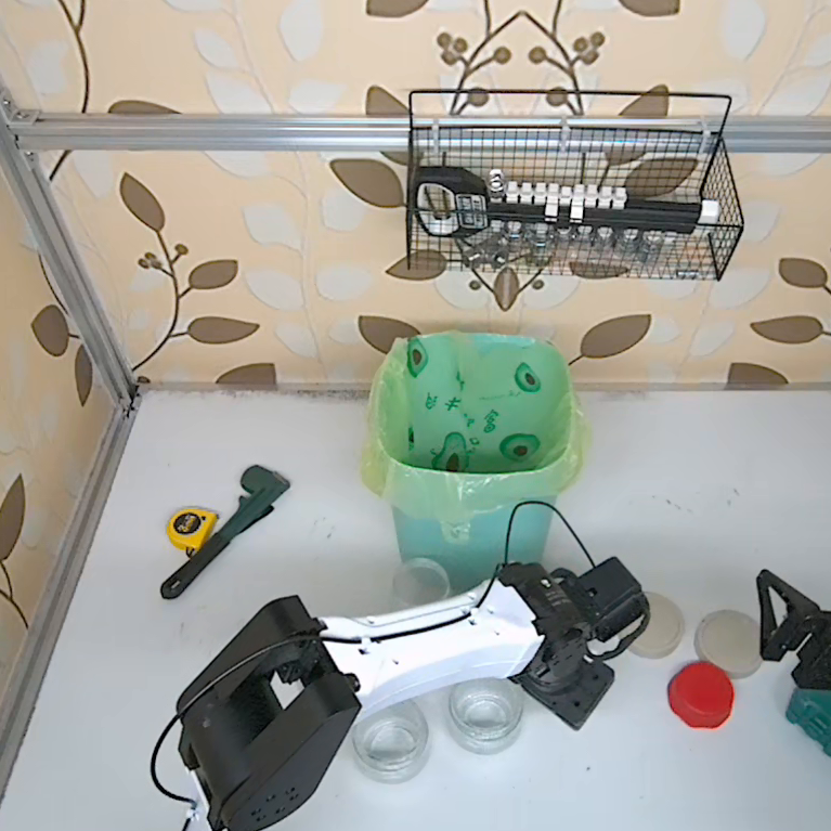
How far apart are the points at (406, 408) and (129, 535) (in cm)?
43.5
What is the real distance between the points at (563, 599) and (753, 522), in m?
0.542
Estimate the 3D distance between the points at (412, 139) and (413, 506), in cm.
42.9
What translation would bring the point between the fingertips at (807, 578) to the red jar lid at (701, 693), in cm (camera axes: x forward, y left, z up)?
17.6, 4.2, -15.5
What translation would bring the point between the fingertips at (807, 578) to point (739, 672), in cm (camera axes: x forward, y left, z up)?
19.2, -0.7, -13.5
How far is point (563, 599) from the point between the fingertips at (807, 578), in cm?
24.6
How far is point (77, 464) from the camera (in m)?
1.172
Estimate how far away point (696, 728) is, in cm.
88.7
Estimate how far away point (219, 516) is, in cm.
107.3
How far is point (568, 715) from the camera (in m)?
0.762
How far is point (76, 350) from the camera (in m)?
1.156
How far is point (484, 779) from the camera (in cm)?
86.3
